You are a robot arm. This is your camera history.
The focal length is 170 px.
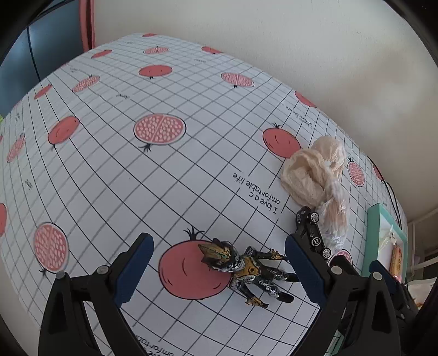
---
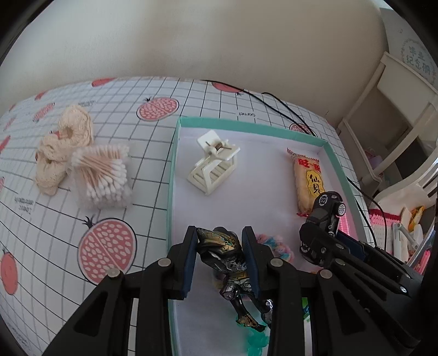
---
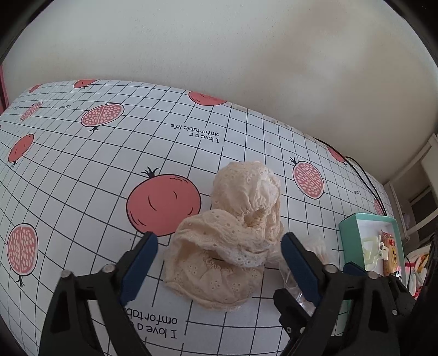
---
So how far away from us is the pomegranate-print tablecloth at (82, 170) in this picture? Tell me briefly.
Somewhere near 14cm.

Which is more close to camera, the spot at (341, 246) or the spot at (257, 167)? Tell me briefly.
It looks like the spot at (257, 167) is nearer.

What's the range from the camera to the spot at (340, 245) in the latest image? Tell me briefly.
The depth is 17cm.

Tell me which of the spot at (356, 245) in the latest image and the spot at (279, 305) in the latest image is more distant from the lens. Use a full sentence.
The spot at (356, 245) in the latest image is more distant.

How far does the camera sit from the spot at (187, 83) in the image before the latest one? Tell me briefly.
It's 28cm away.

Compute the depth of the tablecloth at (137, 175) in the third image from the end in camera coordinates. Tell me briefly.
Depth: 17cm.

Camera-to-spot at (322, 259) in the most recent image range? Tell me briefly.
Roughly 13cm from the viewpoint.

